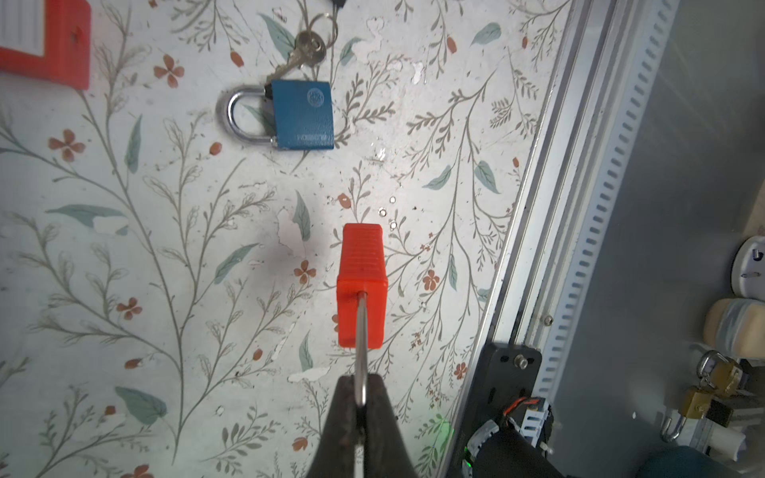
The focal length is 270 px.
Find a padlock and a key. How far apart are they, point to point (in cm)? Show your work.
Padlock: at (304, 125), depth ≈ 16.0 cm
Key: at (309, 53), depth ≈ 16.6 cm
Offset in the image plane ≈ 4.4 cm
Depth offset = 16.6 - 16.0 = 0.6 cm
Total distance = √(offset in the image plane² + depth offset²) = √(4.4² + 0.6²) = 4.4 cm
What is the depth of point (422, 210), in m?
0.21
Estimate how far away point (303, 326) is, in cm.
19.4
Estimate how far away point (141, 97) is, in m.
0.14
